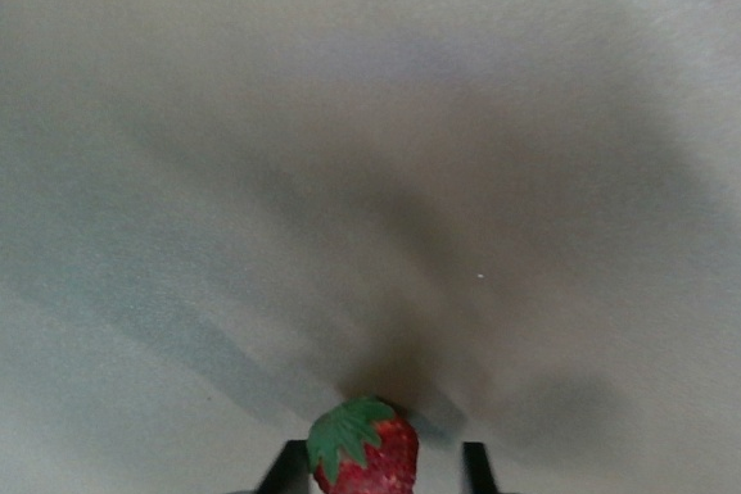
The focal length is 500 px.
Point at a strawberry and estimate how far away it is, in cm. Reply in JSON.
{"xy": [364, 447], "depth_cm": 13.4}
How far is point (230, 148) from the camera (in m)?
0.121
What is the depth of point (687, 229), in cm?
11.6
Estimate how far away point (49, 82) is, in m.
0.119
